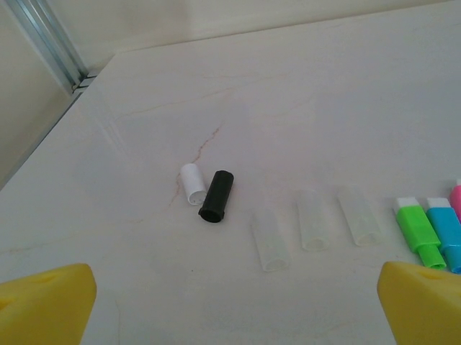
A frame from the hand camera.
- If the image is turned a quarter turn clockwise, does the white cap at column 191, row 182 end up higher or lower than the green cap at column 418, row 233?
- Higher.
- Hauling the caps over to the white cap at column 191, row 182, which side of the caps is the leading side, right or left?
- Left.
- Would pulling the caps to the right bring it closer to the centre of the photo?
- No.
